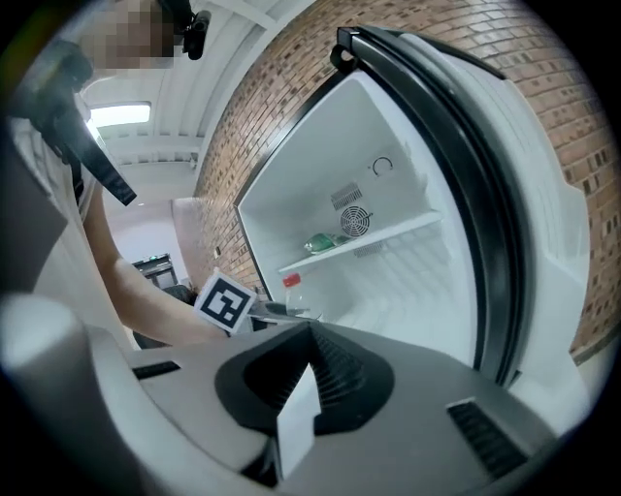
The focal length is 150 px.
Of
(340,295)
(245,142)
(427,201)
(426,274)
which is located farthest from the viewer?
(245,142)

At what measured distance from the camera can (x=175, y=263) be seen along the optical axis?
134.28 inches

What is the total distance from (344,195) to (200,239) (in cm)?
229.8

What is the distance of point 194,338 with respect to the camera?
154mm

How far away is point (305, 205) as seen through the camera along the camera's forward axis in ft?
1.495

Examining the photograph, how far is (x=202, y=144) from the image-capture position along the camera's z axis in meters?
1.214

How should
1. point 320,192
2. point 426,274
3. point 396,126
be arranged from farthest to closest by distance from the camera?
point 320,192, point 426,274, point 396,126

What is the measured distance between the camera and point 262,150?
729mm

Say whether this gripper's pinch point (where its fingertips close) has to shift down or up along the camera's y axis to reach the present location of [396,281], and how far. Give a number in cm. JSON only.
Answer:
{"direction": "down", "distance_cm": 3.2}

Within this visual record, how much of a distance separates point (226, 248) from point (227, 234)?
167 mm

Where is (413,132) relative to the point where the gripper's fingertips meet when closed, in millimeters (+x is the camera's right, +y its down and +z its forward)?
(108, -163, -7)

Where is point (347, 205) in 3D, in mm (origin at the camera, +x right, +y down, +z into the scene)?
(107, -113, 373)

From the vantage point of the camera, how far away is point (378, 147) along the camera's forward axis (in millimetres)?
267

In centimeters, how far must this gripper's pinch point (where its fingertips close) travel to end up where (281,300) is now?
27.3

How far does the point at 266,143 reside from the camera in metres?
0.700

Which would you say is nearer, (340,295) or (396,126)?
(396,126)

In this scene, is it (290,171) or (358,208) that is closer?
(290,171)

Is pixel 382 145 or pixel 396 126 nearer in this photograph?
pixel 396 126

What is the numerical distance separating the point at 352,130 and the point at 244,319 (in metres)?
0.340

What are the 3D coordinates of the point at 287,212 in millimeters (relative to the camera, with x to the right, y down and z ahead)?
(-63, -112, 449)

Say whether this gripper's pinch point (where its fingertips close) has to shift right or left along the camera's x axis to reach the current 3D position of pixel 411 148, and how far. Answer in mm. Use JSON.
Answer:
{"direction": "right", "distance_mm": 118}

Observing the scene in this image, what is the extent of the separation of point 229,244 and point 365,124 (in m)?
1.359

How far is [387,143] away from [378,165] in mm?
53

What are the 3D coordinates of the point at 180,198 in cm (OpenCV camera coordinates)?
(-189.1, -75.1, 172.6)

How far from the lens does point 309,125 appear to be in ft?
0.583

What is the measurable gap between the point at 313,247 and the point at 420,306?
315 millimetres

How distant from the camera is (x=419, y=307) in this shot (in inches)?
11.99
